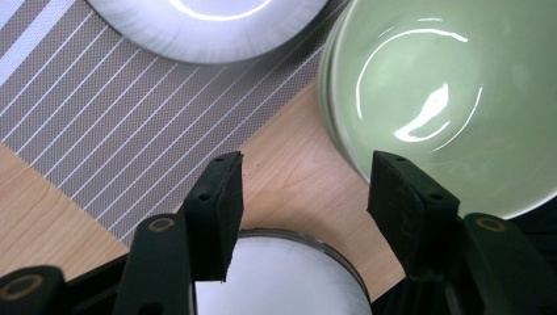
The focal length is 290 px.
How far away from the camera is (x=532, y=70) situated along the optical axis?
151 millimetres

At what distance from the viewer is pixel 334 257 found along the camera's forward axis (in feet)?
0.69

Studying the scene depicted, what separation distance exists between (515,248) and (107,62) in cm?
24.6

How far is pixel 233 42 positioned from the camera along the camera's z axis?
0.19m

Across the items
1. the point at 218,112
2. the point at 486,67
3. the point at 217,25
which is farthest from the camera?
the point at 218,112

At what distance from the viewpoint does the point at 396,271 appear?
0.832ft

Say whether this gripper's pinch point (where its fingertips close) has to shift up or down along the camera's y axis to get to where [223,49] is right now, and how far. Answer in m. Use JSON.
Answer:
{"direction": "up", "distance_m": 0.080}

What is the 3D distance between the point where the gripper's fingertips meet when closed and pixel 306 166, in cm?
11.7

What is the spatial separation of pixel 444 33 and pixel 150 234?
198 mm

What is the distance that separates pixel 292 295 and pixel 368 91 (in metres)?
0.17

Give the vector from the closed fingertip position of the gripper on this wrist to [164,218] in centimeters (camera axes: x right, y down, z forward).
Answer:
(-3.8, 0.8, -4.2)

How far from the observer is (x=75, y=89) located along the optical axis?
0.21 meters

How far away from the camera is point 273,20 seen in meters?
0.19

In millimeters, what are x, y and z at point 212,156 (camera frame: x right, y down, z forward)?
(-53, -1, 226)

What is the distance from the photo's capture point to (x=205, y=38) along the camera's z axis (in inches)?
7.65

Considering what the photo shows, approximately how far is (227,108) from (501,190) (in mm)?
182

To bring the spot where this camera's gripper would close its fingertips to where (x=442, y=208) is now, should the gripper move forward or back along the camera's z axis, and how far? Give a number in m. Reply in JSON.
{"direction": "back", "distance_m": 0.045}

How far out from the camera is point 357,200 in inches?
9.38

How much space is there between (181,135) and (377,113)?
0.15m

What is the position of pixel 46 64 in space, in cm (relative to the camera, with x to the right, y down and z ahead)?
(-16.9, -6.8, 20.6)

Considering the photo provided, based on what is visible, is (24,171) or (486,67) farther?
(24,171)

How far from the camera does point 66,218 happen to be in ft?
0.77

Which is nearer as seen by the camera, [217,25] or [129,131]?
[217,25]

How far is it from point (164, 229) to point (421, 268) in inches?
2.60

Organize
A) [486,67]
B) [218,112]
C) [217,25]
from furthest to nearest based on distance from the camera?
1. [218,112]
2. [217,25]
3. [486,67]

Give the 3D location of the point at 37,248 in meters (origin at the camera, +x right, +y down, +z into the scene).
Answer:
(-0.205, 0.077, 0.240)
